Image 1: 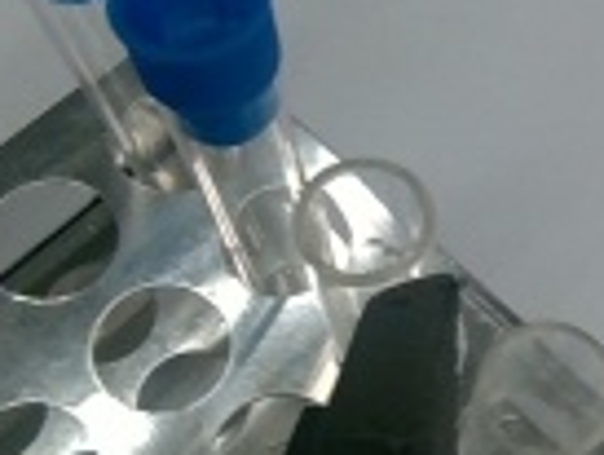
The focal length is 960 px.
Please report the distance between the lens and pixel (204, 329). 5.5 inches
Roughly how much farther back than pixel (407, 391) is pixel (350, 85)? 6.4 inches
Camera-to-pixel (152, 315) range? 5.6 inches
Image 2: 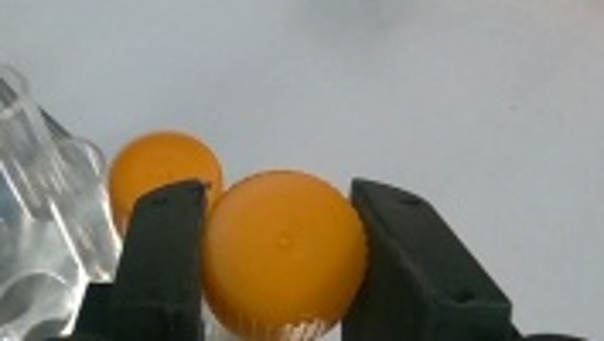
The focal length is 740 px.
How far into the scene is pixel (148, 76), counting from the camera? 11.8 inches
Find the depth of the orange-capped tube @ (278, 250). 3.6 inches
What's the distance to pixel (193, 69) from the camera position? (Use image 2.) 12.0 inches
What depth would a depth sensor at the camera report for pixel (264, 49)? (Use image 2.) 12.5 inches
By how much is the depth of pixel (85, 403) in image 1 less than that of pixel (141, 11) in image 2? 7.2 inches
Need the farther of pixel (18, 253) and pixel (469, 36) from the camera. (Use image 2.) pixel (469, 36)
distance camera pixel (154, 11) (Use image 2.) 12.6 inches
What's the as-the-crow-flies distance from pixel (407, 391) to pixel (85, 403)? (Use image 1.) 2.7 inches
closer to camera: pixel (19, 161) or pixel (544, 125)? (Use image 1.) pixel (19, 161)
